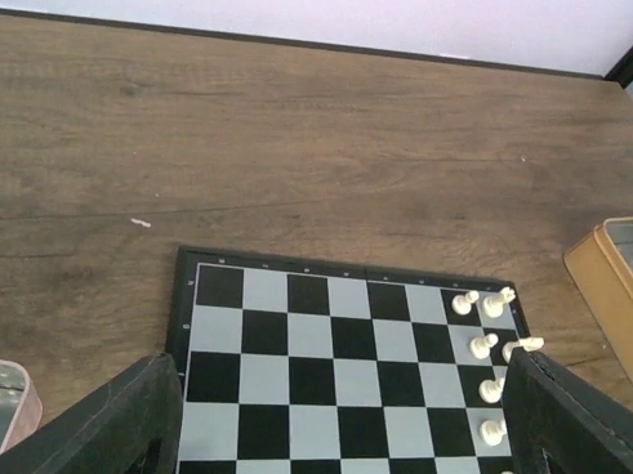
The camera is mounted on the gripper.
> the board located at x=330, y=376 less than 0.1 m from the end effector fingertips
No.
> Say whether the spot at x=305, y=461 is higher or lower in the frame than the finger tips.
Lower.
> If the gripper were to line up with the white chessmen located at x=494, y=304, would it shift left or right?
Right.
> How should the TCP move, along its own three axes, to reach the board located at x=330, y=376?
0.007 m left, 0.177 m down and 0.184 m forward.
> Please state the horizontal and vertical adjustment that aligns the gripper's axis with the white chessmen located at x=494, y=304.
0.124 m right and 0.178 m down.
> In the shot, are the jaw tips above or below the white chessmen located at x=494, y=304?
Below.
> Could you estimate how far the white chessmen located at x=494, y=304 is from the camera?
0.409 m.
